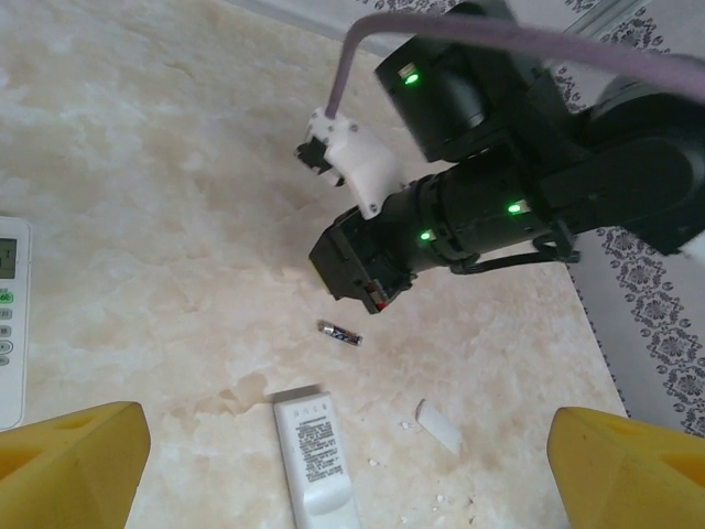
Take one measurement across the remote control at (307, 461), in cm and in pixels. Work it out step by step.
Actual size: about 4.8 cm
Edges: (284, 467), (344, 454)
Size in the image = sqrt((344 - 284)^2 + (467 - 454)^2) = 61 px
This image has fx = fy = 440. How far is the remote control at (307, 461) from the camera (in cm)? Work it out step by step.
Depth = focal length * actual size / size in the image = 440 * 4.8 / 61 = 34.6 cm
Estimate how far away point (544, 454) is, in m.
0.507
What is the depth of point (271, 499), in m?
0.314
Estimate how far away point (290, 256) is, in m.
0.405
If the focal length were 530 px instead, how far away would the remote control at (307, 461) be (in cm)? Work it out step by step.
Depth = focal length * actual size / size in the image = 530 * 4.8 / 61 = 41.7 cm
